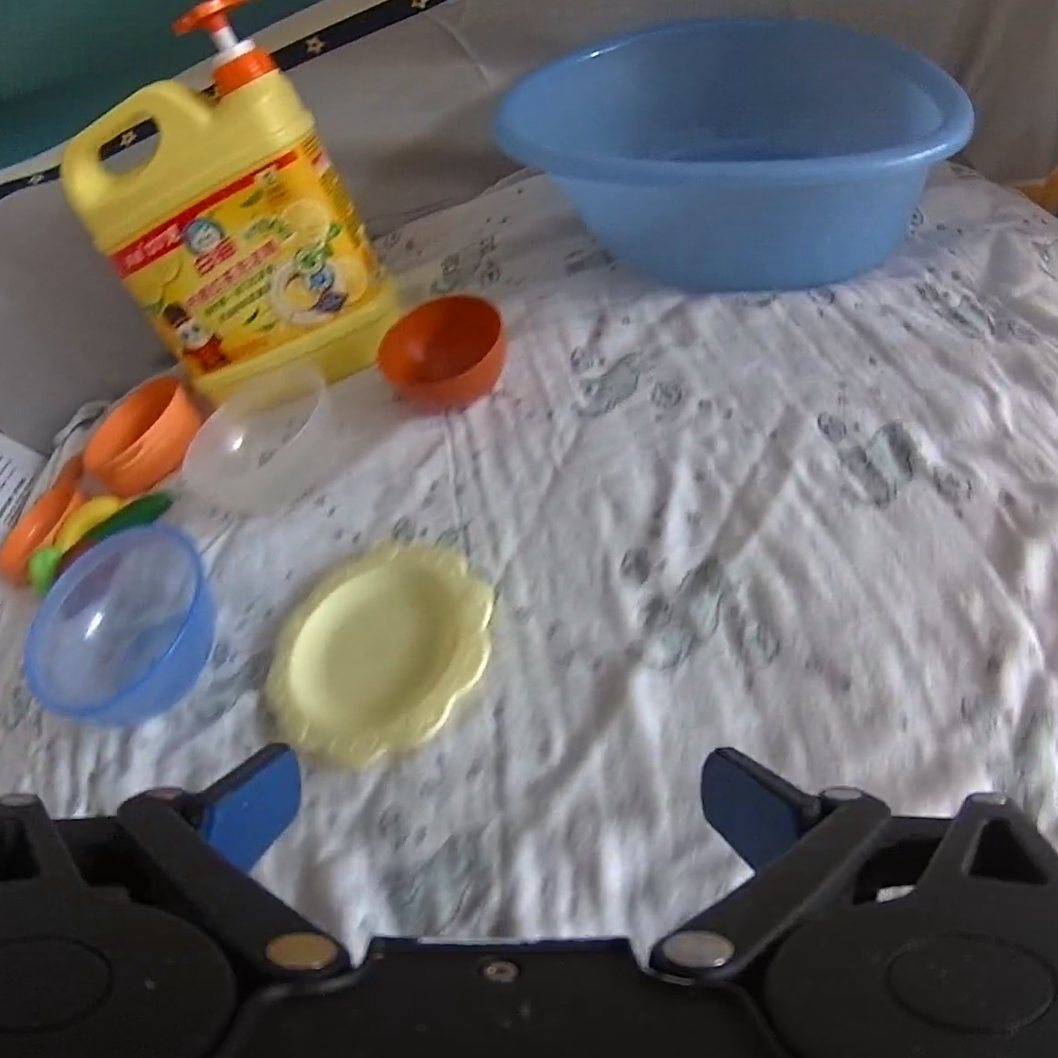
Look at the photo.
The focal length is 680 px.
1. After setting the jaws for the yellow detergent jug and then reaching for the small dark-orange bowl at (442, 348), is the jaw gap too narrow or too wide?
too wide
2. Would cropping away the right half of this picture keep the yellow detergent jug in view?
yes
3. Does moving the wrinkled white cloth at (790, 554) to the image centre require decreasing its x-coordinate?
yes
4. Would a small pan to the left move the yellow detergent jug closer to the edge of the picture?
no
